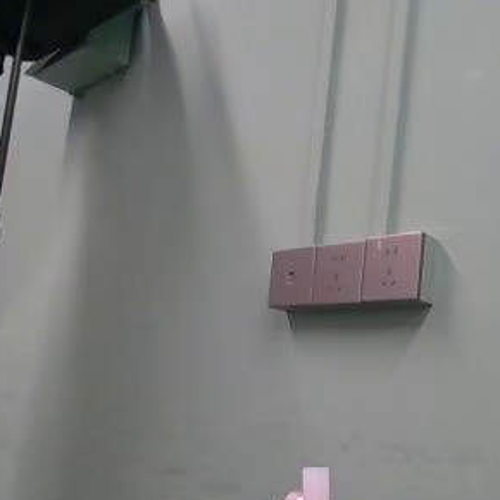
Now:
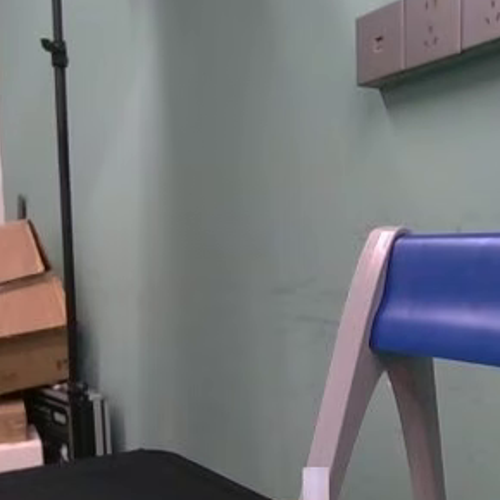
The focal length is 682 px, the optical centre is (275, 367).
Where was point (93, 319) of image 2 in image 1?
out of view
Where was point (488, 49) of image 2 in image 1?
[383, 305]
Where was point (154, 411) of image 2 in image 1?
out of view
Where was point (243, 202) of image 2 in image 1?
[146, 382]
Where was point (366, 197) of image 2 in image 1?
[264, 402]
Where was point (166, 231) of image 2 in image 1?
[62, 392]
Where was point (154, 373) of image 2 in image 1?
out of view
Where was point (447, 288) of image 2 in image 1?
out of view
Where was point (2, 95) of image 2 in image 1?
out of view
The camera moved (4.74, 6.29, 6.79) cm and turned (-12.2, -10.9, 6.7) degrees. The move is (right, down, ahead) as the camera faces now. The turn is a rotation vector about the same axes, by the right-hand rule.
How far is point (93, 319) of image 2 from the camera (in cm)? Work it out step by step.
Same point in image 1: out of view, so can't triangulate
Depth by eye: about 191.8 cm
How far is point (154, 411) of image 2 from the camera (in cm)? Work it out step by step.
Same point in image 1: out of view, so can't triangulate
Depth by eye: about 164.2 cm
